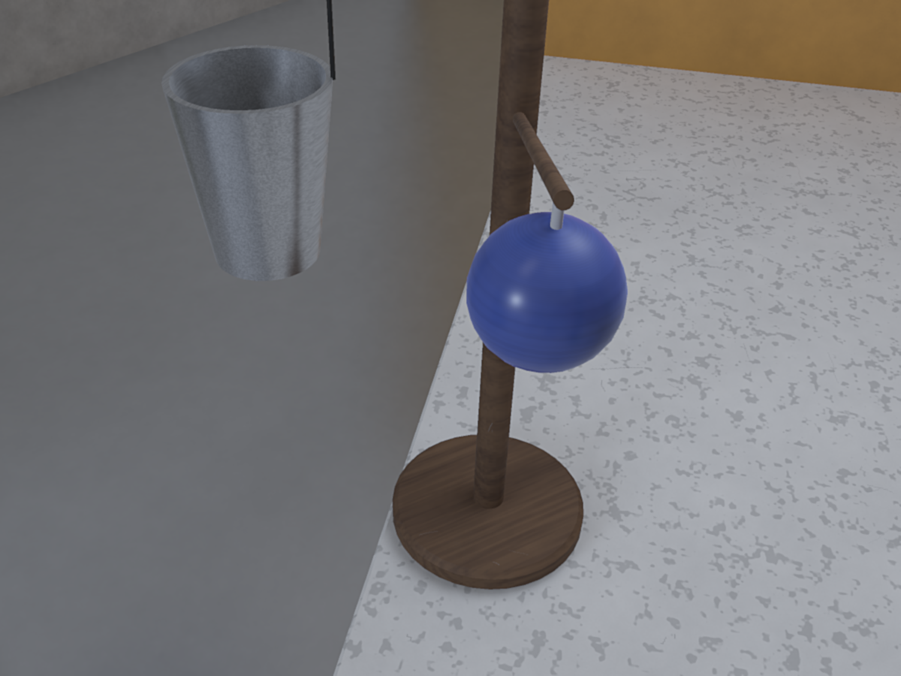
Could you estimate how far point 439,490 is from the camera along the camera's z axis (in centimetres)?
51.0

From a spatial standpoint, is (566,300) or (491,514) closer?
(566,300)

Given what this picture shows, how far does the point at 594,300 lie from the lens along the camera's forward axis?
234mm

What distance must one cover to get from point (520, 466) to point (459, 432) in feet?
0.18

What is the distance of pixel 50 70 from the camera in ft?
8.05

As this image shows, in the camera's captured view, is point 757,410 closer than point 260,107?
No

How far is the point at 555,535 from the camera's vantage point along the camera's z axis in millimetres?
488

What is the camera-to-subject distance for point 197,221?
76.41 inches

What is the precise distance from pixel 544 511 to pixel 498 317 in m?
0.28

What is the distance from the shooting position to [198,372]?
157.3cm

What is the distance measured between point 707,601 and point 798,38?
69.5 centimetres

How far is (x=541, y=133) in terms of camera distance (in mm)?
882

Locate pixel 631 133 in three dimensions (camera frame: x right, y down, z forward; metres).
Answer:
(0.170, -0.192, 0.887)

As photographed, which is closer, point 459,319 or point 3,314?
point 459,319

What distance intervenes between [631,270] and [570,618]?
1.034ft

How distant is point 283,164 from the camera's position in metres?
0.40

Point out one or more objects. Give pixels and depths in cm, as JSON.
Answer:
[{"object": "ball", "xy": [546, 293], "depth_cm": 23.1}]

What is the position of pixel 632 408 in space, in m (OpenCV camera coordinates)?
(0.113, 0.044, 0.586)
